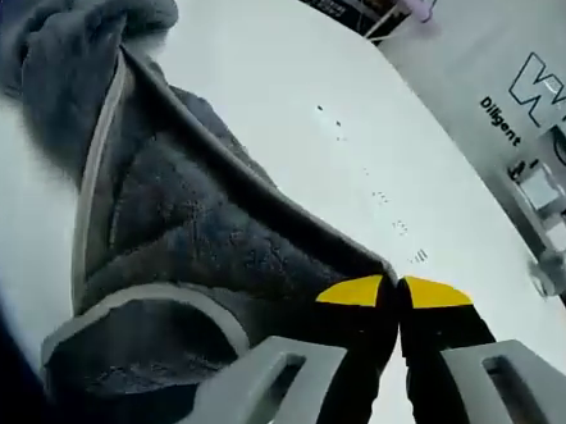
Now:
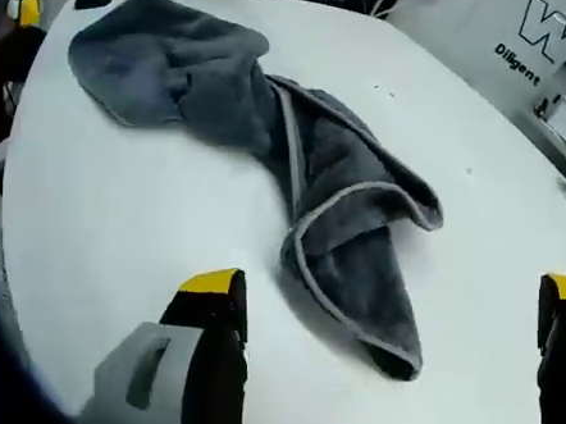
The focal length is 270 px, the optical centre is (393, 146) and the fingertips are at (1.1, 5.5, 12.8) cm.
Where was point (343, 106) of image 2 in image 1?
[214, 120]
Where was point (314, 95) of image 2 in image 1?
[175, 94]
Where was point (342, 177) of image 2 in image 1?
[153, 253]
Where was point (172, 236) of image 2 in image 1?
out of view
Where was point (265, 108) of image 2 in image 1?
[92, 92]
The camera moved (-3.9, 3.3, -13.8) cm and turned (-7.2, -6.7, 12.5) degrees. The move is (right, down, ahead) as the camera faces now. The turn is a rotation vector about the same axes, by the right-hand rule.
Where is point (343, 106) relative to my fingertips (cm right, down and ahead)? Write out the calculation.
Match in image 1: (214, 120)
Lens distortion: too large to triangulate
Depth ≈ 28.6 cm
Right of the camera = (x - centre x) · depth / focal length = (343 - 393) · 28.6 / 270 = -5.3 cm
Down from the camera = (y - centre y) · depth / focal length = (106 - 146) · 28.6 / 270 = -4.2 cm
From the fingertips = (right, down, depth) - fingertips = (-5.3, -4.2, 28.6) - (1.1, 5.5, 12.8) = (-6.4, -9.7, 15.8) cm
Would the fingertips close on that exact spot? no
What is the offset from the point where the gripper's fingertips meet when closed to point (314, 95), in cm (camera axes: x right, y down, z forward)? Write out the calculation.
Match in image 1: (175, 94)
Lens distortion: too large to triangulate
Depth ≈ 25.5 cm
Right of the camera ≈ -7.8 cm
Down from the camera ≈ -5.1 cm
From the fingertips = (right, down, depth) - fingertips = (-7.8, -5.1, 25.5) - (1.1, 5.5, 12.8) = (-8.9, -10.6, 12.7) cm
Would the fingertips close on that exact spot? no
